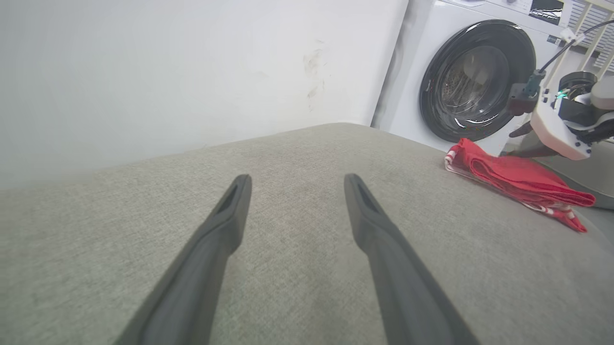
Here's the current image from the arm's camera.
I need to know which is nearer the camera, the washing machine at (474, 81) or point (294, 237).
point (294, 237)
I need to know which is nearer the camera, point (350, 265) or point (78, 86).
point (350, 265)
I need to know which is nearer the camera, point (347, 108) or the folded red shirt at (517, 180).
the folded red shirt at (517, 180)
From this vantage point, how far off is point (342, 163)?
about 32.4 cm
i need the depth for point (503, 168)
about 31.8 cm
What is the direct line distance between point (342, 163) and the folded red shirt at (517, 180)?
about 22.9 cm
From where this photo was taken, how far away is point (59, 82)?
about 30.5 cm
